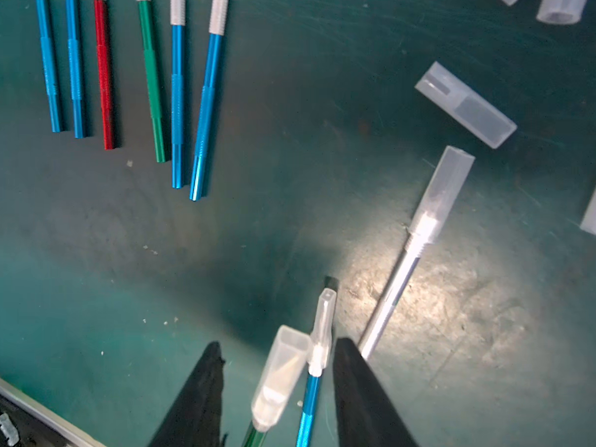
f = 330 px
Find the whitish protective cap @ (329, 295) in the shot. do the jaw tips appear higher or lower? Lower.
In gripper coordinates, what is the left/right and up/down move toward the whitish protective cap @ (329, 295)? Right: 30 mm / down: 48 mm.
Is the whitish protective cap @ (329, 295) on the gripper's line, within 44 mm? Nope.
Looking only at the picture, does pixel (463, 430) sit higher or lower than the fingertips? Lower.
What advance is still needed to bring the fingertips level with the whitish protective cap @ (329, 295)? Approx. 73 mm.
